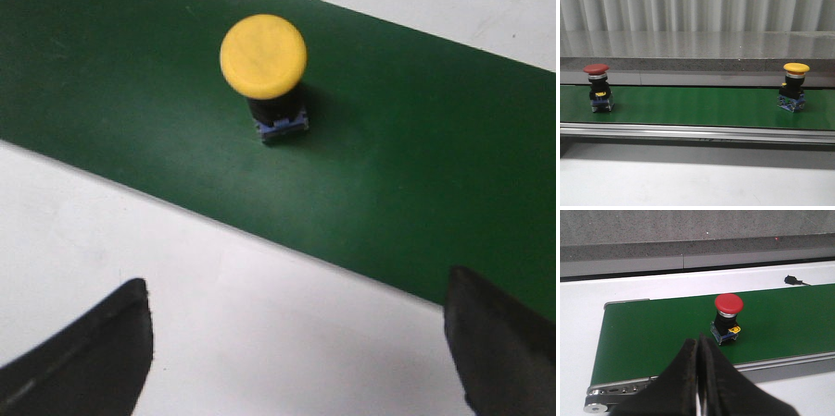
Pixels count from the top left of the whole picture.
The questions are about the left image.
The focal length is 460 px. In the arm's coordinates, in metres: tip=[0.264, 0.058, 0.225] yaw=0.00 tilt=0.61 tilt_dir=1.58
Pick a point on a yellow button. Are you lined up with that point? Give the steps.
Yellow button: pixel (266, 69)
Spot straight below the gripper: (304, 303)
Error right in the image ≈ -0.013 m
Error up in the image ≈ 0.093 m
Image right, in the arm's axes = (cos(yaw), sin(yaw)) = (cos(0.00), sin(0.00)) = (1.000, 0.000)
Image up, in the arm's axes = (-sin(yaw), cos(yaw)) = (0.000, 1.000)
Move = error right · image right + error up · image up = -0.013 · (1.000, 0.000) + 0.093 · (0.000, 1.000) = (-0.013, 0.093) m
Goal = tip + move = (0.264, 0.058) + (-0.013, 0.093) = (0.251, 0.151) m
Length of the move = √((-0.013)² + 0.093²) = 0.094 m
Lined up (within 0.02 m)? 0.094 ≥ 0.02, so no
